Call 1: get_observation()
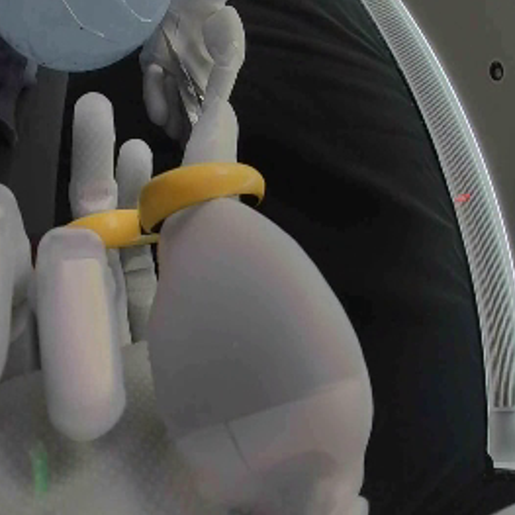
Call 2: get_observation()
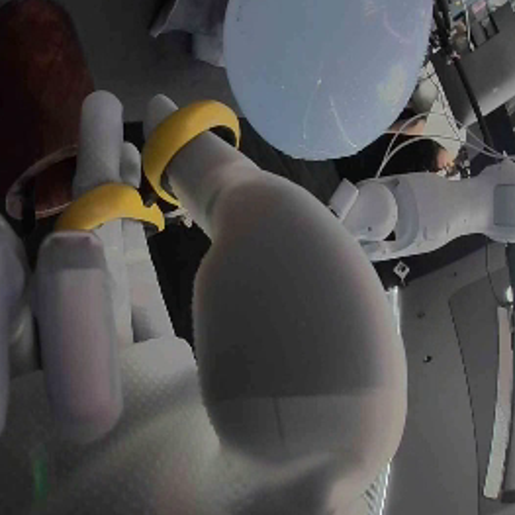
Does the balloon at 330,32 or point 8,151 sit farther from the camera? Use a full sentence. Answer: Comparing the balloon at 330,32 with point 8,151, the object at greater depth is the balloon at 330,32.
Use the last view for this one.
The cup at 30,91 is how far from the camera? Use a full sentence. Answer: The cup at 30,91 lies at roughly 9 centimetres from the camera.
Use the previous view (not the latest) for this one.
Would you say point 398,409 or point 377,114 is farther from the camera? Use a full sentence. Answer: Measured from the camera, the farther of point 398,409 and point 377,114 is point 377,114.
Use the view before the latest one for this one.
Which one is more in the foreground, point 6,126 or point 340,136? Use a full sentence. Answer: Between point 6,126 and point 340,136, the one that comes first in depth is point 6,126.
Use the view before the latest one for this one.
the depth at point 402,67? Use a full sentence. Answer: The distance from the camera to point 402,67 is 126 centimetres.
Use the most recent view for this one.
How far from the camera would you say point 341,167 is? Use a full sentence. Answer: The depth of point 341,167 is 256 centimetres.
